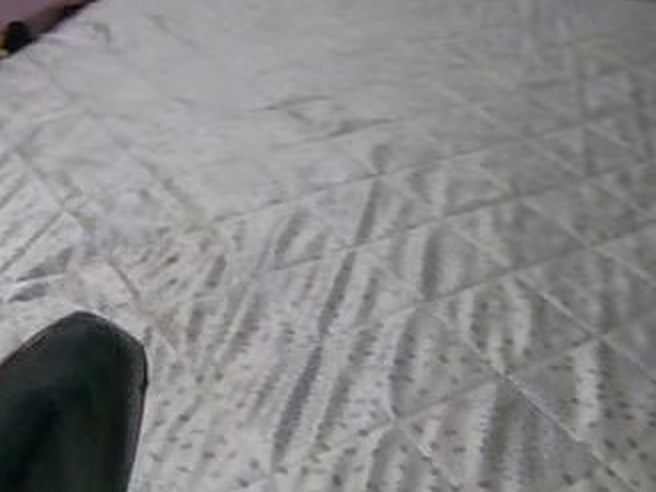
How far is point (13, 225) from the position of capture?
2.354ft

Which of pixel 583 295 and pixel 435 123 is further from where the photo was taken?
pixel 435 123

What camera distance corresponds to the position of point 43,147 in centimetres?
83.3

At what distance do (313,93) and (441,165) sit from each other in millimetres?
207

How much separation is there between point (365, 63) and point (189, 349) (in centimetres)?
54.3

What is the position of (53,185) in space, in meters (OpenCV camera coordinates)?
(-0.257, -0.055, 0.775)

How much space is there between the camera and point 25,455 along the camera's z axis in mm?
68

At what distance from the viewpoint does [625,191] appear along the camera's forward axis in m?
0.780

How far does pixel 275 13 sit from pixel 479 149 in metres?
0.439

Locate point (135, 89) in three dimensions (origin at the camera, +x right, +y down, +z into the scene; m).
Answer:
(-0.218, -0.175, 0.948)

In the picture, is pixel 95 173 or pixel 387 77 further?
pixel 387 77

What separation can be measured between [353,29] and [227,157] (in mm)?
372

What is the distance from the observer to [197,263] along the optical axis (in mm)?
673

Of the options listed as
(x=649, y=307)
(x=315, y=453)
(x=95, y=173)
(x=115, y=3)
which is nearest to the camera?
(x=315, y=453)

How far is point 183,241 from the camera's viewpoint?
69.8 centimetres

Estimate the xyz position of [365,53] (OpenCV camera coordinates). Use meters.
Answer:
(0.046, -0.237, 1.038)

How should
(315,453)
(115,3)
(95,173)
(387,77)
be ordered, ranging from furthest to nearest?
(115,3) > (387,77) > (95,173) > (315,453)

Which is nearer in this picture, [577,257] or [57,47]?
[577,257]

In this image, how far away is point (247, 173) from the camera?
0.794m

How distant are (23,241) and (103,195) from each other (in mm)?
91

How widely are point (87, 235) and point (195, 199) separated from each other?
4.04 inches

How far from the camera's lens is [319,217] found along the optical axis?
2.399 feet

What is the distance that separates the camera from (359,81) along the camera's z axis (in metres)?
0.971
